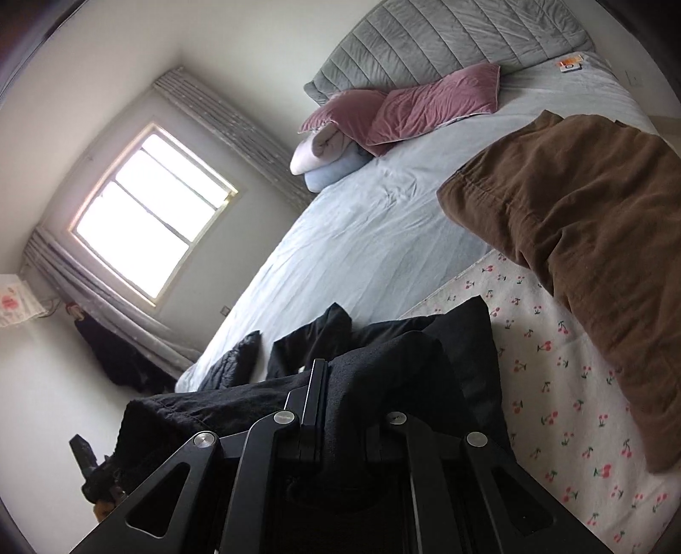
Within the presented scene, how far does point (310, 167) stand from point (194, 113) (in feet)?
5.199

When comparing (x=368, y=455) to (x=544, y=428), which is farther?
(x=544, y=428)

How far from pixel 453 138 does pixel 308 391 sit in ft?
2.849

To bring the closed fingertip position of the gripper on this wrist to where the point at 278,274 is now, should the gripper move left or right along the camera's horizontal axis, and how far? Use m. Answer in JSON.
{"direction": "left", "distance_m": 0.257}

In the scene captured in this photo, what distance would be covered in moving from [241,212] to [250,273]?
0.527 m

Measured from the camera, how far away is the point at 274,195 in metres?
2.150

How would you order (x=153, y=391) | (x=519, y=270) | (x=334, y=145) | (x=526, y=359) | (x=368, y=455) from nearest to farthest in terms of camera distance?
(x=368, y=455) < (x=526, y=359) < (x=519, y=270) < (x=334, y=145) < (x=153, y=391)

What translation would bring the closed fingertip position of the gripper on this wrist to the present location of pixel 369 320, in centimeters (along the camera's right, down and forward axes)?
(5.2, -0.1, 32.7)

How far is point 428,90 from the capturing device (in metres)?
0.796

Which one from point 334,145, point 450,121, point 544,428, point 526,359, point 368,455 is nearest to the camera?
point 368,455

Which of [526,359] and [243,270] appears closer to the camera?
[526,359]

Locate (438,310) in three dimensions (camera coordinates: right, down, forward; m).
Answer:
(0.138, 0.014, 0.348)

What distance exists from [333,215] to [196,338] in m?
1.675

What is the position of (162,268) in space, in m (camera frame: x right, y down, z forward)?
(-1.473, -0.268, 1.863)

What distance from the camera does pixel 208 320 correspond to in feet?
6.678

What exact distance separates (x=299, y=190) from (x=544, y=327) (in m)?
2.186

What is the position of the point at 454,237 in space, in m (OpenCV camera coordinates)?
(0.200, -0.107, 0.417)

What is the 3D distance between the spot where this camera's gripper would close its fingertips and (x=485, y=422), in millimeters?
148

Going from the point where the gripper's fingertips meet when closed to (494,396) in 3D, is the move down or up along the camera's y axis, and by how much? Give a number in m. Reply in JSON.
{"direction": "down", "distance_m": 0.048}

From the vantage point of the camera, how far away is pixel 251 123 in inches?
73.69

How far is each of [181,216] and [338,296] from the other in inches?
78.16

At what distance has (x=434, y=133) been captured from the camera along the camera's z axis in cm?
80.7

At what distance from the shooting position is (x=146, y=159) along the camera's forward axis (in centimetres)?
167.8

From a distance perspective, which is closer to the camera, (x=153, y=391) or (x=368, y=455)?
(x=368, y=455)

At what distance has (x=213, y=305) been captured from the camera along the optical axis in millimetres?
2043

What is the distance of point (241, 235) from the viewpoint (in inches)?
82.03

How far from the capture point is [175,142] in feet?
5.785
